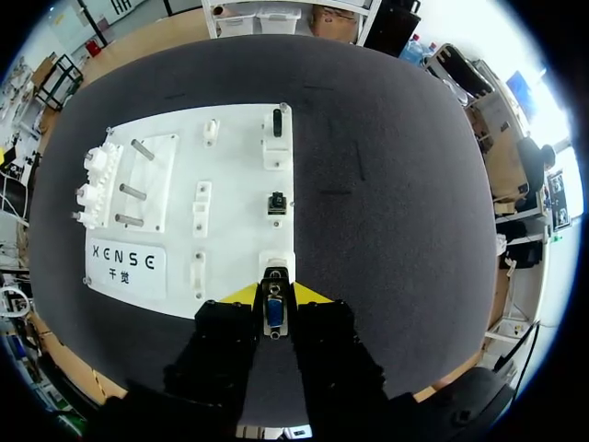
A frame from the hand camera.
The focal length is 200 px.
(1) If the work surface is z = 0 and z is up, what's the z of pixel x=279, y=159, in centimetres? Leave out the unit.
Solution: 1.6
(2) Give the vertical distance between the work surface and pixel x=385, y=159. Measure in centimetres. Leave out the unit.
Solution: 0.0
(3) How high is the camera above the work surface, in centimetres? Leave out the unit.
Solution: 19.9
